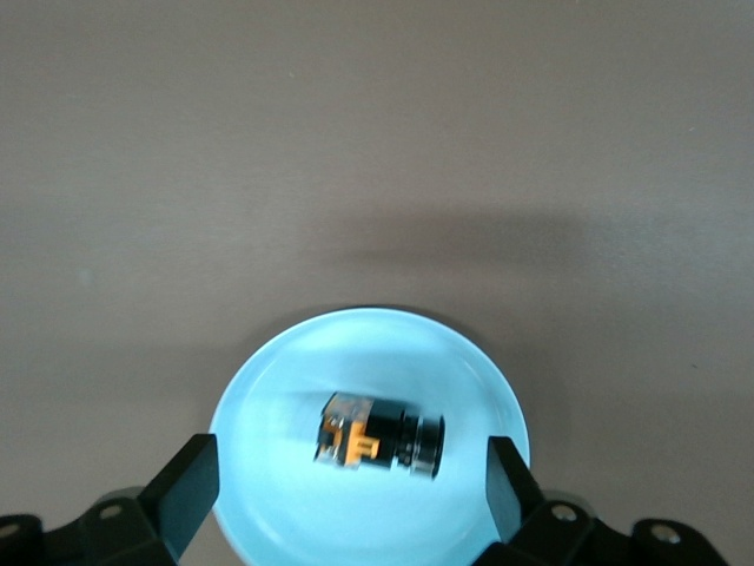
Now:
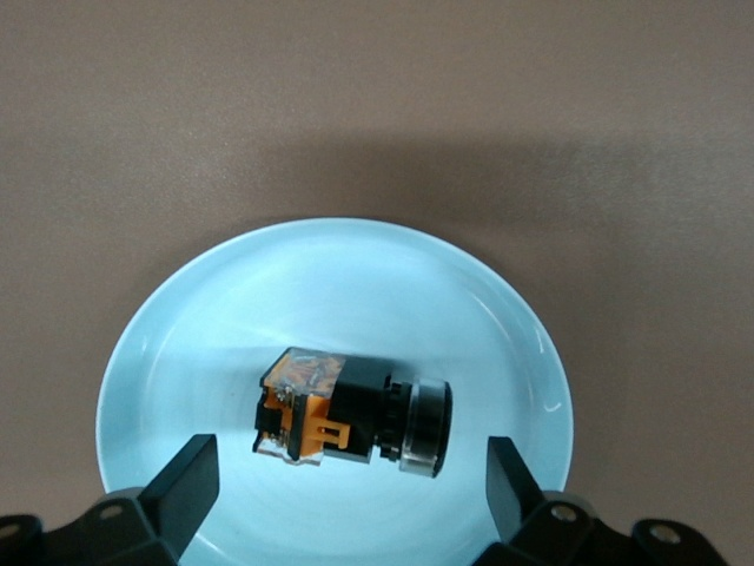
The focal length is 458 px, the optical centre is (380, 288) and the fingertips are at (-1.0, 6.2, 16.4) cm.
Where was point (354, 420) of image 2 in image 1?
[381, 438]
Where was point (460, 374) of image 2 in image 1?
[450, 410]
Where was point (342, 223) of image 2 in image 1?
[374, 312]
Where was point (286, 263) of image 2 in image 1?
[336, 335]
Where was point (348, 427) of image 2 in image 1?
[377, 442]
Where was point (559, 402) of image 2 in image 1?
[519, 434]
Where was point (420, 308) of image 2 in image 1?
[423, 365]
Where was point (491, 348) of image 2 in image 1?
[473, 394]
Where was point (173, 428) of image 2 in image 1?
[255, 445]
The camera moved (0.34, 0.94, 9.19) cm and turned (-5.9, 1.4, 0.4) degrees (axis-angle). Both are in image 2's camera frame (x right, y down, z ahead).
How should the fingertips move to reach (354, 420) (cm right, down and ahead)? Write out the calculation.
Match in image 1: (381, 438)
Lens distortion: small
Without the rotation = (381, 438) rotated by (5.9, -1.4, -0.4) degrees = (371, 387)
Disparity in y = 387 − 420 = -33 px
Pixels from centre = 387 − 288 = 99 px
Depth = (focal length × move down − pixels from centre × move ahead) ÷ disparity = (458 × 0.94 − 99 × 9.19) ÷ (-33) = (430.52 − 909.81) ÷ (-33) = -479.29 ÷ (-33) = 14.5 cm
Right of the camera = (x − centre x) × depth ÷ focal length = (354 − 380) × 14.5 ÷ 458 = -0.8 cm
Down from the camera = (y − centre y) × depth ÷ focal length = (420 − 288) × 14.5 ÷ 458 = 4.2 cm
Offset = (right, down, depth) − fingertips = (-0.8, 4.2, 14.5) − (-1.0, 6.2, 16.4) = (0.2, -2.0, -1.9) cm
If I closed now, would that point be between the fingertips? no
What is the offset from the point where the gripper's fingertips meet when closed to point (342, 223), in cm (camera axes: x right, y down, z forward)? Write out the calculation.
Match in image 1: (374, 312)
Lens distortion: small
Without the rotation = (374, 312) rotated by (5.9, -1.4, -0.4) degrees = (363, 265)
Disparity in y = 265 − 223 = 42 px
Pixels from centre = 265 − 288 = -23 px
Depth = (focal length × move down − pixels from centre × move ahead) ÷ disparity = (458 × 0.94 − (-23) × 9.19) ÷ 42 = (430.52 − (-211.37)) ÷ 42 = 641.89 ÷ 42 = 15.3 cm
Right of the camera = (x − centre x) × depth ÷ focal length = (342 − 380) × 15.3 ÷ 458 = -1.3 cm
Down from the camera = (y − centre y) × depth ÷ focal length = (223 − 288) × 15.3 ÷ 458 = -2.2 cm
Offset = (right, down, depth) − fingertips = (-1.3, -2.2, 15.3) − (-1.0, 6.2, 16.4) = (-0.3, -8.4, -1.1) cm
If I closed now, would that point be between the fingertips? no
